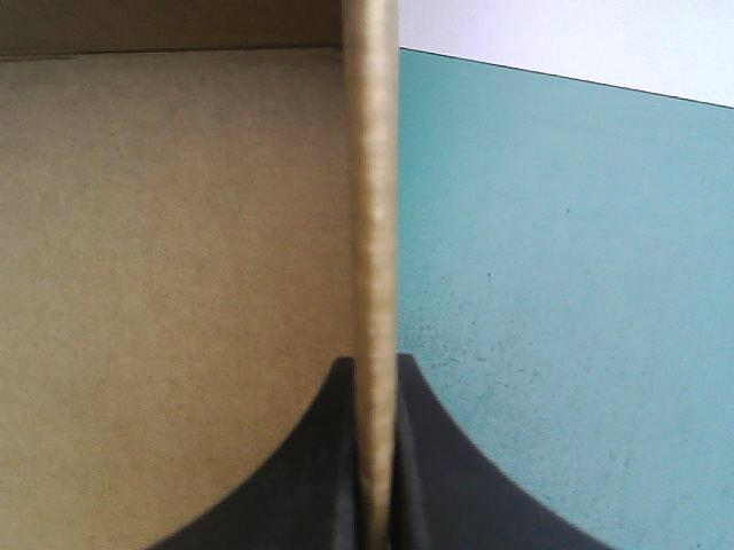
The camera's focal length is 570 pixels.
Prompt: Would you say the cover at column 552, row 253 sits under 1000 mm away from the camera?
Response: yes

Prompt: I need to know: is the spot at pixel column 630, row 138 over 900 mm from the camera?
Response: no

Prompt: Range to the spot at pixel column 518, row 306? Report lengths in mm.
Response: 441 mm

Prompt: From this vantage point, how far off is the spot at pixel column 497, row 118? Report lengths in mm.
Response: 520 mm

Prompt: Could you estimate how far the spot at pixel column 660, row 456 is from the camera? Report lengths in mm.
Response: 385 mm

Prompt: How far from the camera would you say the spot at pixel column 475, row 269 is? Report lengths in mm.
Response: 459 mm

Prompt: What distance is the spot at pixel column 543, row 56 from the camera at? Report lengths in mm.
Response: 543 mm

